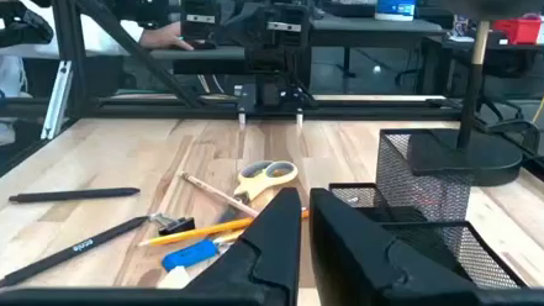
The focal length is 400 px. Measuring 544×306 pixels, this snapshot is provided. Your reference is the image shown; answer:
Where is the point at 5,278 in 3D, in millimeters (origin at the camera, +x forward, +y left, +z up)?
(339, 224, -105)

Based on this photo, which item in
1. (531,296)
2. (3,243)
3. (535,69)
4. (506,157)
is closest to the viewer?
(531,296)

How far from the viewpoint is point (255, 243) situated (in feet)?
0.241

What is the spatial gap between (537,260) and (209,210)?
1.066 feet

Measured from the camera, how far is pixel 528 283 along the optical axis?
345 millimetres

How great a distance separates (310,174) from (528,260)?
26.1cm

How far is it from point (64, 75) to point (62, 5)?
136 millimetres

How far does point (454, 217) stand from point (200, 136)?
1.423 feet

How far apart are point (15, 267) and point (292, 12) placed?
446 mm

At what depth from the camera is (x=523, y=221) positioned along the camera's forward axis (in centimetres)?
43.9

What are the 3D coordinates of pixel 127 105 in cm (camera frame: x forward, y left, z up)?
(80.5, 29.1, 9.6)

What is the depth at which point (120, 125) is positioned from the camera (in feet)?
2.344

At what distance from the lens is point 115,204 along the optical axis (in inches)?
17.95

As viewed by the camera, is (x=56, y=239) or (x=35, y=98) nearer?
(x=56, y=239)

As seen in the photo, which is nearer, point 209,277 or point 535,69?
point 209,277

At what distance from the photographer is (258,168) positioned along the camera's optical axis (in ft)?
1.815

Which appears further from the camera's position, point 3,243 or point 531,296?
point 3,243

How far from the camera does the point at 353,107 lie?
0.824 meters

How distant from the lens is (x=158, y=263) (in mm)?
362

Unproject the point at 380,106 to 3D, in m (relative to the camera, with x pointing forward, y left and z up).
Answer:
(0.837, -0.226, 0.097)

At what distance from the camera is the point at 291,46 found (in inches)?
22.88

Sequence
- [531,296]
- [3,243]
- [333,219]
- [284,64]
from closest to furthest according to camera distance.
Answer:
[531,296], [333,219], [3,243], [284,64]

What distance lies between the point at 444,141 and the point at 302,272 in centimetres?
34.4
